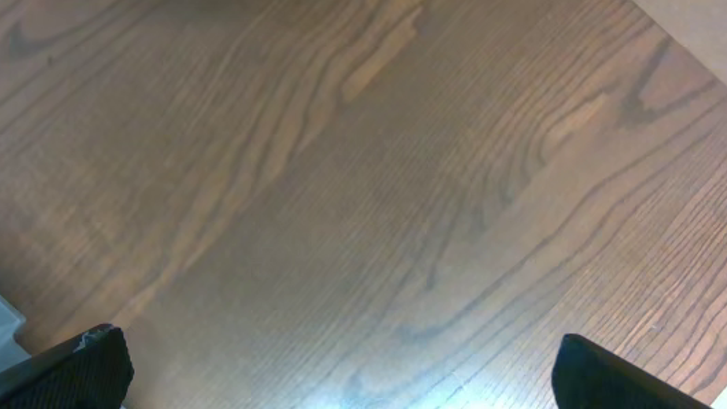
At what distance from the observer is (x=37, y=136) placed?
1.324 ft

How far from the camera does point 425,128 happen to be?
1.431ft

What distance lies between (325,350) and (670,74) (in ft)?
1.429

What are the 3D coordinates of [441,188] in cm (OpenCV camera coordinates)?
(7.4, -1.5, 43.4)

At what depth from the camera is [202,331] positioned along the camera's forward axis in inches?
16.00

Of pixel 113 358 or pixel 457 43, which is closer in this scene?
pixel 113 358

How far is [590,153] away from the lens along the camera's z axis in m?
0.449

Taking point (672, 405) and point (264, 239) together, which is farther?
point (264, 239)

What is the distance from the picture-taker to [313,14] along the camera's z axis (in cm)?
43.4

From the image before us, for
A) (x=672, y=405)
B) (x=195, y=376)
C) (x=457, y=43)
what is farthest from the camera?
(x=457, y=43)

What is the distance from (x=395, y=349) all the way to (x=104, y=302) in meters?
0.276

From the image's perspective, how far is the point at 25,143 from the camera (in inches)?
15.84

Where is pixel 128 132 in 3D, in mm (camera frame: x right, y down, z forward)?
(-226, -69, 411)

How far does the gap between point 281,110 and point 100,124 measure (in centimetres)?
17.4

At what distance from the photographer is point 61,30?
0.411 metres

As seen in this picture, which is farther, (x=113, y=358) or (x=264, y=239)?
(x=264, y=239)

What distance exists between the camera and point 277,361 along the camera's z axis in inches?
16.17

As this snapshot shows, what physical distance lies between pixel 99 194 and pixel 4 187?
9.1 centimetres

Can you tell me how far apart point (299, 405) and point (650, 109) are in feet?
1.468

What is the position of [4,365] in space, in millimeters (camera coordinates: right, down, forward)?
(-297, 133, 346)

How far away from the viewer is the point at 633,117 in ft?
1.494

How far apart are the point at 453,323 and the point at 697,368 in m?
0.241

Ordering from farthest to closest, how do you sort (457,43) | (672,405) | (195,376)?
(457,43) > (195,376) > (672,405)
